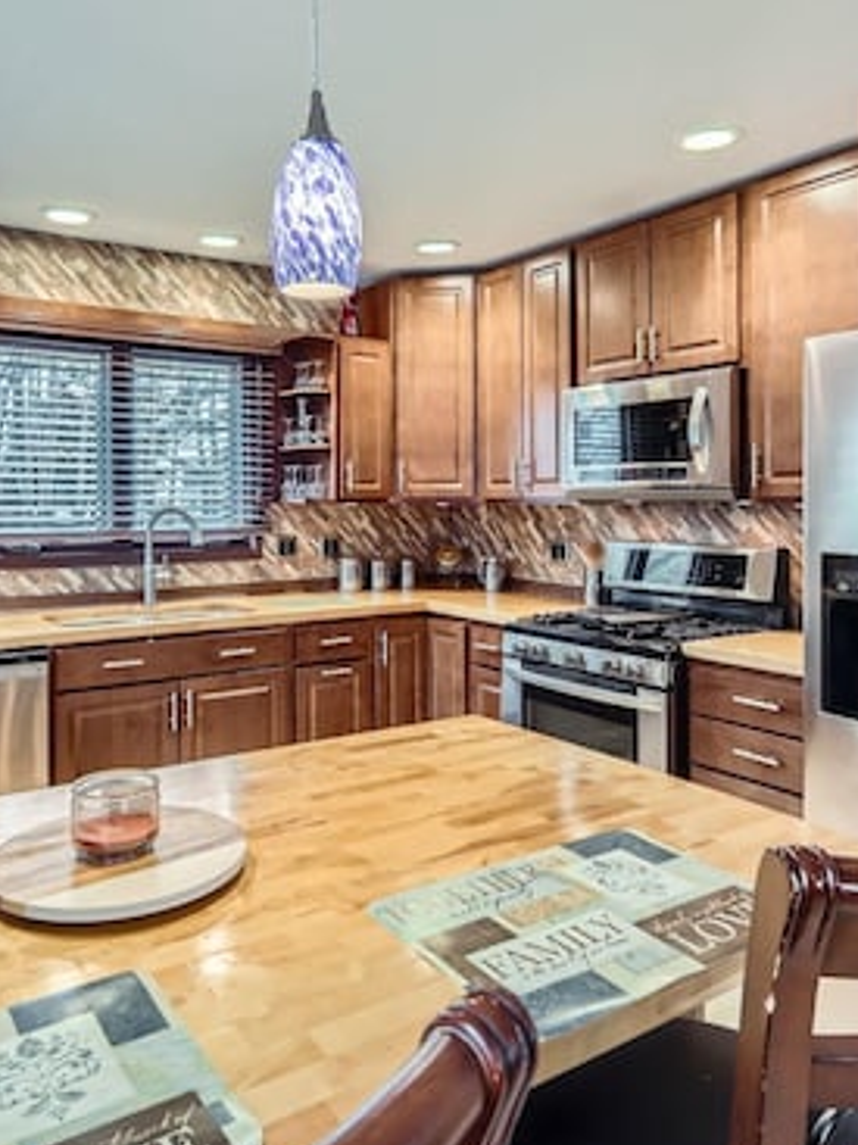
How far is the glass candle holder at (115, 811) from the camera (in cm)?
114.2
